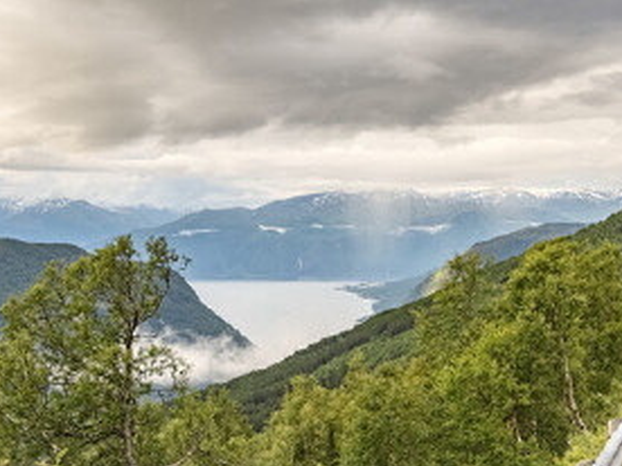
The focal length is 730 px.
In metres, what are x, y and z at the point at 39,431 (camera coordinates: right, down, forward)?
(-7.96, 5.88, 22.77)

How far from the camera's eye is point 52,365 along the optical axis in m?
23.5

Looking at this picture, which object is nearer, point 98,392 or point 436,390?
point 98,392

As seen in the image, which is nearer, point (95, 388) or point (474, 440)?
point (95, 388)

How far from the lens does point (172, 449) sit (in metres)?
40.8

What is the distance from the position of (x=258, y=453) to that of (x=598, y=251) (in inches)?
1178

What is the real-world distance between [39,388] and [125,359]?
8.27ft

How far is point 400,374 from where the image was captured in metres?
55.3

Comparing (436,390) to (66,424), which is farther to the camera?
(436,390)

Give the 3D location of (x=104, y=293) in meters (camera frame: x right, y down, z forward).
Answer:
(-6.61, 1.97, 24.60)

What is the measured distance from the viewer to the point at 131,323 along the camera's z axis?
80.2 ft

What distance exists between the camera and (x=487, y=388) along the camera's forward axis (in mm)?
33641

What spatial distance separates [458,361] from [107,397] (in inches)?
728

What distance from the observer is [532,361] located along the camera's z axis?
34.8 meters

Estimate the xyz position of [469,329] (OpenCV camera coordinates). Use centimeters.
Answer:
(1120, 680, 5030)

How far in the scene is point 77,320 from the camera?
23.9 metres

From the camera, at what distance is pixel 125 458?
83.0 feet

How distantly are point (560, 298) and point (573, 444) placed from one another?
69.6ft

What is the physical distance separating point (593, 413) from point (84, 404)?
23940 millimetres

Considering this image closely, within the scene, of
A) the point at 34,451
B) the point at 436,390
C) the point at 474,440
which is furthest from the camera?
the point at 436,390

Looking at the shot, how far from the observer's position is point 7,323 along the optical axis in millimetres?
23605

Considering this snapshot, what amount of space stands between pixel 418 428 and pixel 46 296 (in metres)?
24.9

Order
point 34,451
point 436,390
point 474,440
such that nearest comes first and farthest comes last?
point 34,451
point 474,440
point 436,390
